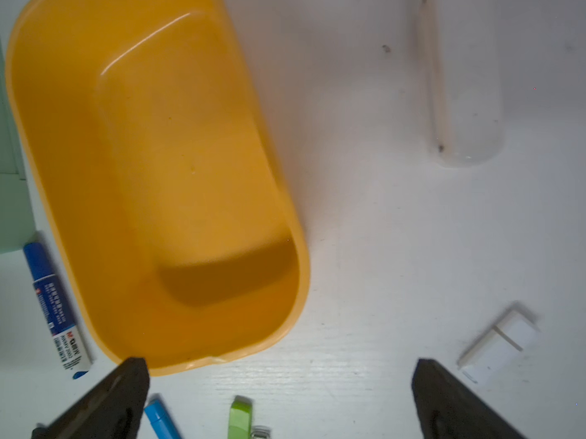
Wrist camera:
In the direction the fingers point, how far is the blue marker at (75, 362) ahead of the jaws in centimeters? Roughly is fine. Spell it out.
twelve centimetres

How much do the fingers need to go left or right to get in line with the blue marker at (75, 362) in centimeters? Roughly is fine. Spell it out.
left: nineteen centimetres

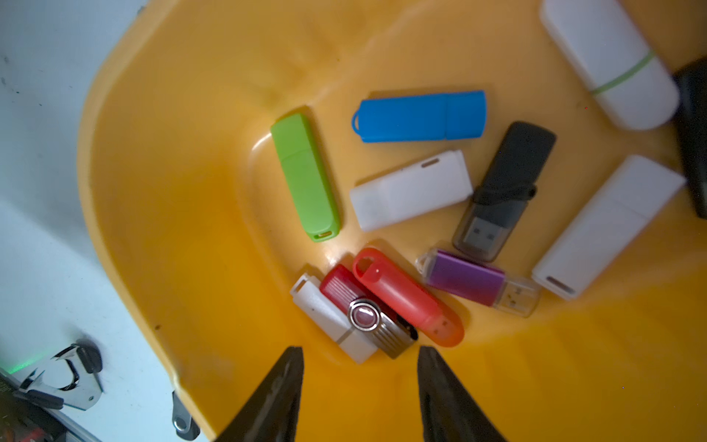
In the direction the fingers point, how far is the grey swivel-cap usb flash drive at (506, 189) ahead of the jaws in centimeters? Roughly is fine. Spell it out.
four centimetres

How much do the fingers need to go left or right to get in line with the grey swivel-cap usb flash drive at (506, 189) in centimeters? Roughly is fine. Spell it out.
right: seven centimetres

